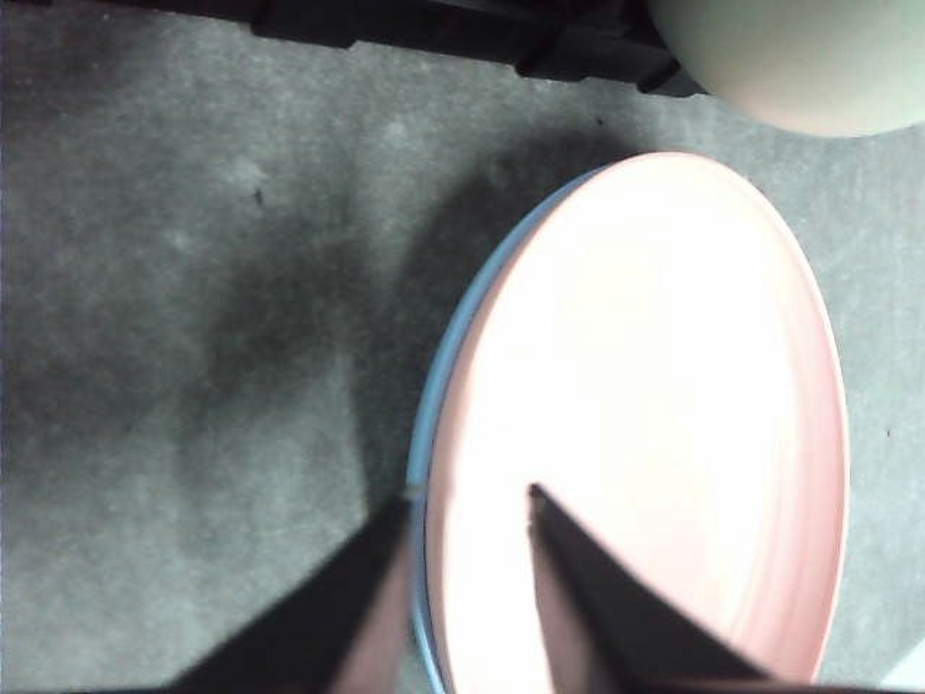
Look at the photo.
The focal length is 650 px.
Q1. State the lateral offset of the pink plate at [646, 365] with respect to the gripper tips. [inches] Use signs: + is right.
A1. +2.3

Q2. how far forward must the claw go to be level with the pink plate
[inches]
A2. 4.2

